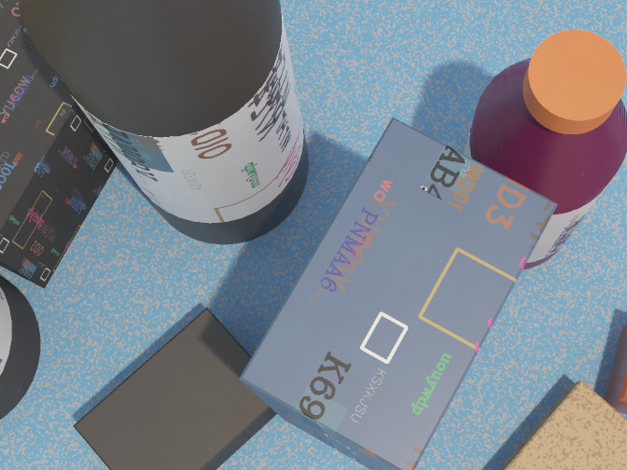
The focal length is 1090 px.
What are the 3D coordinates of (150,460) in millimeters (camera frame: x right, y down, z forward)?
(-65, 90, 438)

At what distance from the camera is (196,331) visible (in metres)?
0.450

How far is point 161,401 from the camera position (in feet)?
1.456

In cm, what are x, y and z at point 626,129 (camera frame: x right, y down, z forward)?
(10.9, -3.7, 37.3)

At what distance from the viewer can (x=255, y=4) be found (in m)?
0.313

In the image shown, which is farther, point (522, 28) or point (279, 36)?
point (522, 28)

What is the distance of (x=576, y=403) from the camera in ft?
1.452

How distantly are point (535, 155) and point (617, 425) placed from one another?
142 millimetres

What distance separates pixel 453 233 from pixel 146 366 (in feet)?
0.582

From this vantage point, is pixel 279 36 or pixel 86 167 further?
pixel 86 167

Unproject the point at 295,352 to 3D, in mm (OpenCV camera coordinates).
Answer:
(-5, 34, 314)

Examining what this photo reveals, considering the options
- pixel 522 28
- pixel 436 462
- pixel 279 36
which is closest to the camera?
pixel 279 36

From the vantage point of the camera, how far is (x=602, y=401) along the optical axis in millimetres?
442

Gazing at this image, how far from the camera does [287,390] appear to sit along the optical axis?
31.1cm

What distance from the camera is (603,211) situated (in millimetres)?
488

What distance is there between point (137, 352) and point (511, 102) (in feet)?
0.703

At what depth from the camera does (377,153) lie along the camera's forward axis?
0.327 metres

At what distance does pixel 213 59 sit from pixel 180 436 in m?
0.186

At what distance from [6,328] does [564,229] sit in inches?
8.92

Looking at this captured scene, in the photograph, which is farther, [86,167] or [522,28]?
[522,28]

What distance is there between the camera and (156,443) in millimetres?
440

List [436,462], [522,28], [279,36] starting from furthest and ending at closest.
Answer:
[522,28], [436,462], [279,36]

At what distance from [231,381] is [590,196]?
164 millimetres
